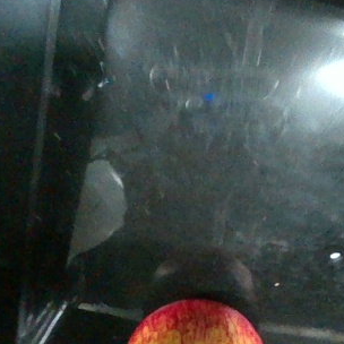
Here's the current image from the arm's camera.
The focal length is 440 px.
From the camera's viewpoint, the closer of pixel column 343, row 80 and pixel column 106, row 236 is pixel column 343, row 80.
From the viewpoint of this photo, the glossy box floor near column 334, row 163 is 195 mm away.
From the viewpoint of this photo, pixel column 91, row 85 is 201 mm away.
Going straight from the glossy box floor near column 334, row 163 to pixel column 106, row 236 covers 113 mm.
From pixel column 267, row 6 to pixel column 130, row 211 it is 109 mm.
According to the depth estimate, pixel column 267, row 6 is 185 mm from the camera.
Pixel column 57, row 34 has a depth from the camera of 197 mm.
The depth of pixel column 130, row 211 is 212 mm.
